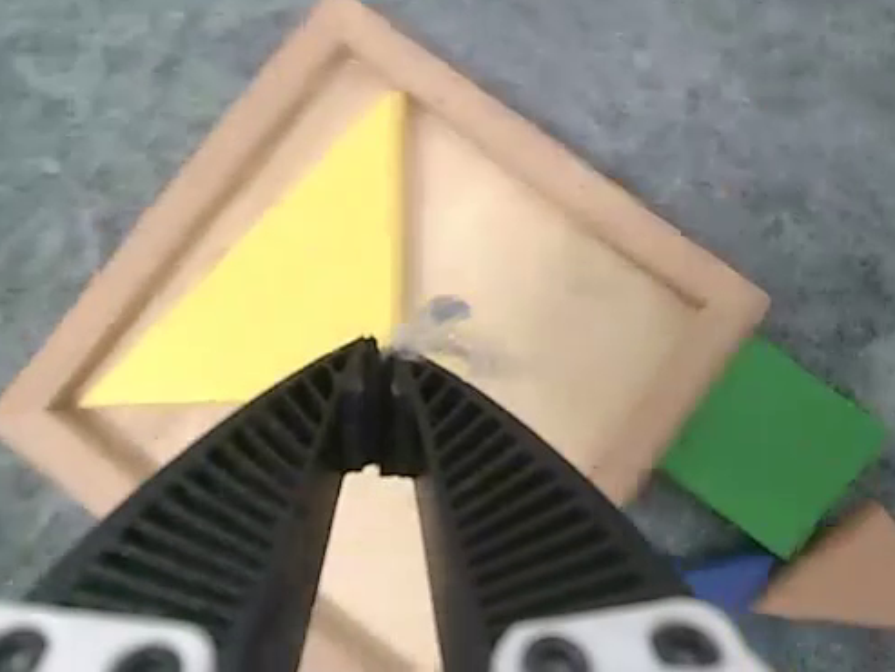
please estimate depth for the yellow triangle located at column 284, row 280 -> 19.4 centimeters
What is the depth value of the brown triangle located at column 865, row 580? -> 17.1 centimeters
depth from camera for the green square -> 17.8 centimeters
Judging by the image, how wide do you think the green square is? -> 3.5 centimeters
